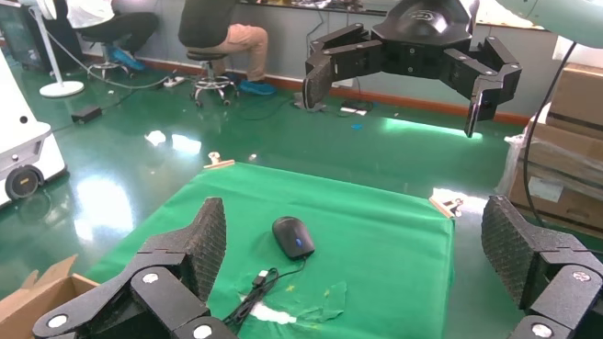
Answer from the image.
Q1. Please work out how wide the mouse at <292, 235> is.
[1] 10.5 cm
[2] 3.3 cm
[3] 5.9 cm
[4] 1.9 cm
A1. 3

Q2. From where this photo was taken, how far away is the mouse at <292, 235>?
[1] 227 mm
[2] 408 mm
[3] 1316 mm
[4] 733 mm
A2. 4

